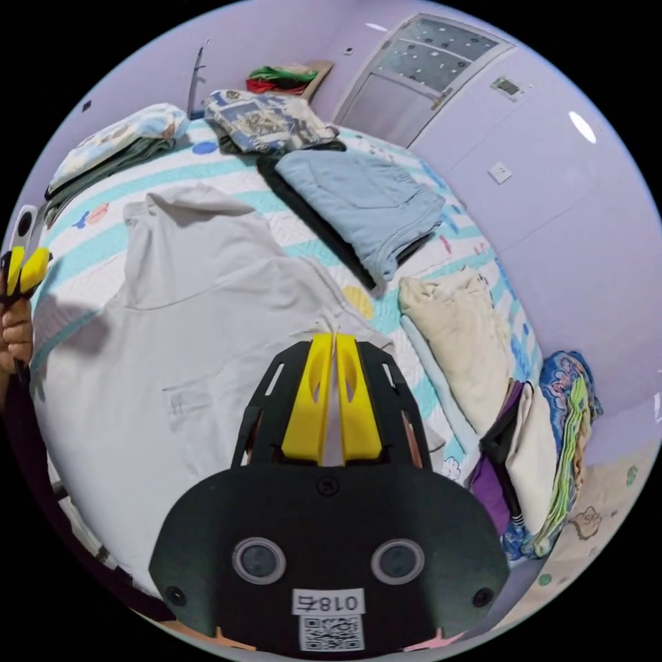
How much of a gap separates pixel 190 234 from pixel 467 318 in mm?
458

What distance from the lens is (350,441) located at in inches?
2.44

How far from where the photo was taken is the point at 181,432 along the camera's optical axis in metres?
0.14

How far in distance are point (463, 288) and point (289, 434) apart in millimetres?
426

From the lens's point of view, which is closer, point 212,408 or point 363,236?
point 212,408

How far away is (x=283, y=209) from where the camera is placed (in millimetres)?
271

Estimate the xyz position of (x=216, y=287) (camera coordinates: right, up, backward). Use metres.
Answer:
(-0.134, 0.057, -0.197)

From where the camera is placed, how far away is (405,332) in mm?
288

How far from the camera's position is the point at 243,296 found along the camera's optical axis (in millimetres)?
205

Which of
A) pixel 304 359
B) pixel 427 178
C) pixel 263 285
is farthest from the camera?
pixel 427 178

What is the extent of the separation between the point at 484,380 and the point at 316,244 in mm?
373

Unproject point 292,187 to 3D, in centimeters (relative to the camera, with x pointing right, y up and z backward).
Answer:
(-6.6, 24.6, -25.9)

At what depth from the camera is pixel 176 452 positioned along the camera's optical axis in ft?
0.42

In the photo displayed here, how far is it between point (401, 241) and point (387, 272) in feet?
0.27

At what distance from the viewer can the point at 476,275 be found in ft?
1.37

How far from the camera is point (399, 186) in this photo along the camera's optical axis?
0.34 m

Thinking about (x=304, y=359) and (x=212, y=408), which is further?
(x=212, y=408)

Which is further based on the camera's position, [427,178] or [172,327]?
[427,178]

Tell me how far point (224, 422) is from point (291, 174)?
363 mm

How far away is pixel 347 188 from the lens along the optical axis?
275mm

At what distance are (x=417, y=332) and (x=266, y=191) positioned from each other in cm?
34.5

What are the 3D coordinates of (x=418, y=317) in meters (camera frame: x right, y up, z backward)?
(0.129, 0.030, -0.273)

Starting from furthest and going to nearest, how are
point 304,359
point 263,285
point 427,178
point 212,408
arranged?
point 427,178 → point 263,285 → point 212,408 → point 304,359
